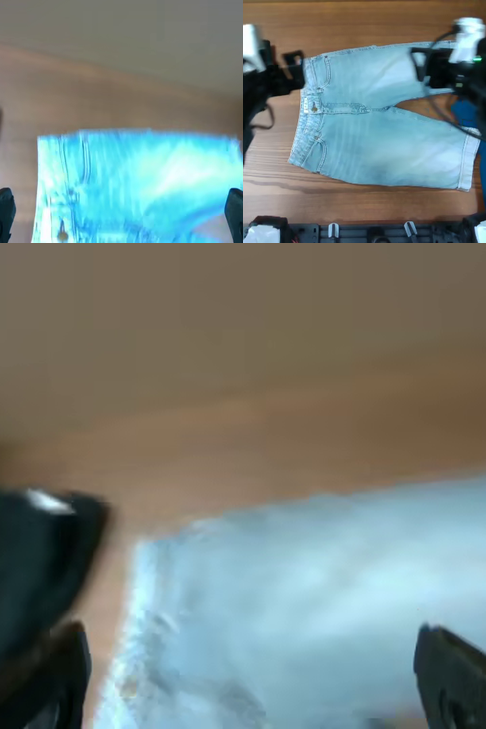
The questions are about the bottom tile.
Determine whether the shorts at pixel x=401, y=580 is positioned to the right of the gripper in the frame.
yep
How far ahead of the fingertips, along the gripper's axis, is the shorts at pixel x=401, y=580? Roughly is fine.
Roughly 0.26 m ahead of the tips.
